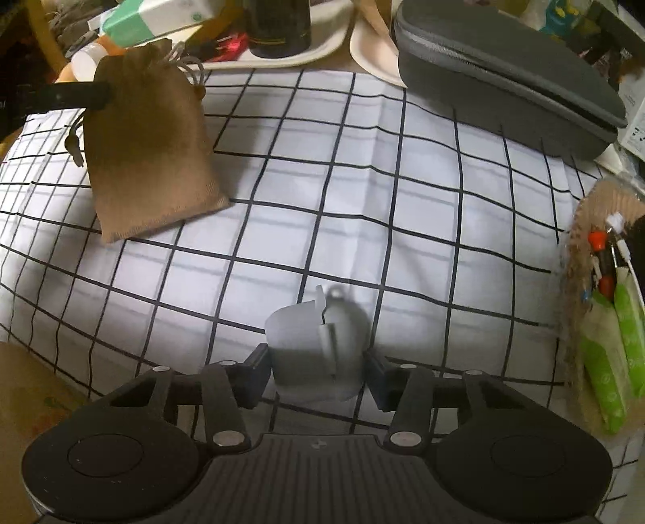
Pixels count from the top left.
The grey zip case at pixel <504, 68> lies at roughly 13 centimetres from the camera.
The range offset of the point at <145, 254> beyond the point at <557, 439> is 14 centimetres.
The distance from the camera to the point at <90, 287> is 18 centimetres.
